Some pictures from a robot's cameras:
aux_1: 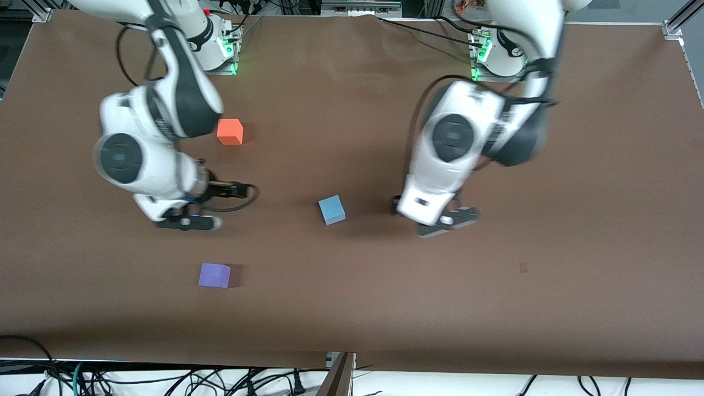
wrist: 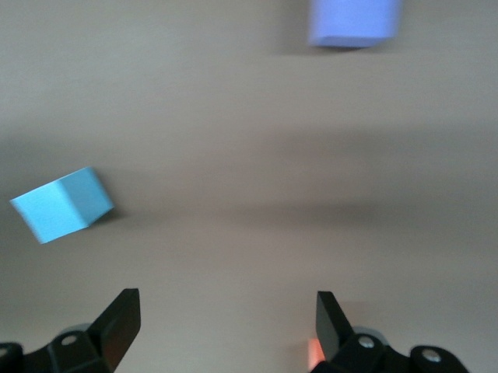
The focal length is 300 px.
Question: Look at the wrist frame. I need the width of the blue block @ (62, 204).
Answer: 0.059 m

